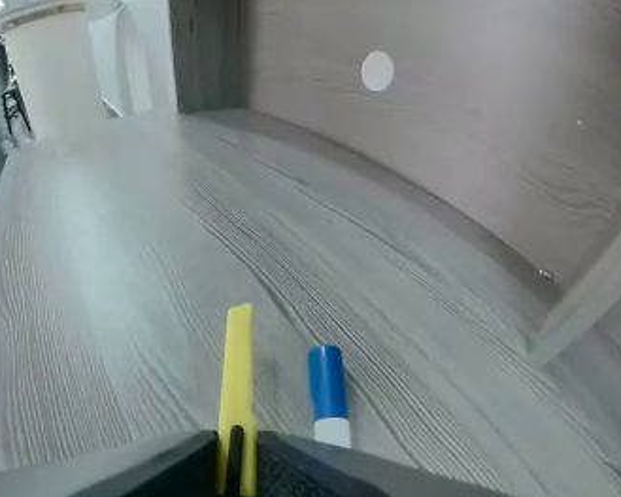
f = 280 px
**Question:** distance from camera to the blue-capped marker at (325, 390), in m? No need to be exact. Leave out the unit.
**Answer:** 0.12

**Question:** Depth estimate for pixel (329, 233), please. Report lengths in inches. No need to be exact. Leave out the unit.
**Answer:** 10

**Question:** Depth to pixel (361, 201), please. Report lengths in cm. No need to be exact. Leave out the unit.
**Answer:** 29

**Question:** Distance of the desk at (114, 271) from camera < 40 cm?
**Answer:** yes

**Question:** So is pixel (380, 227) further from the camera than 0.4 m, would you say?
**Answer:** no

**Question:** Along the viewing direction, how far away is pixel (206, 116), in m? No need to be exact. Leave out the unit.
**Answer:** 0.47

